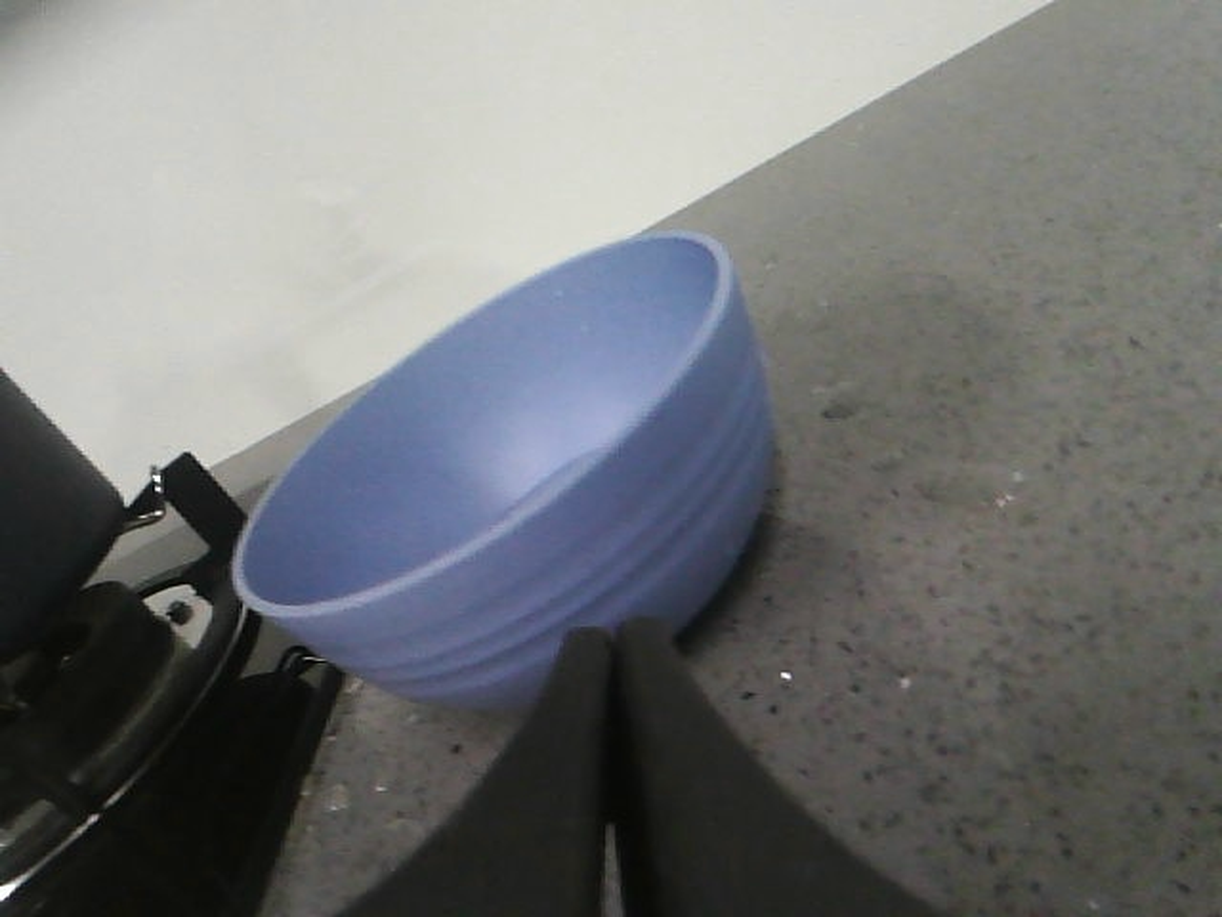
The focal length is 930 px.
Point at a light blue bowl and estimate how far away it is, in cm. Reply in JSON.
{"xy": [548, 526], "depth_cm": 17.6}
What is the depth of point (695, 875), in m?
0.064
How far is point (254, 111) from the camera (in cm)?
53.6
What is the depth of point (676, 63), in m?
0.521
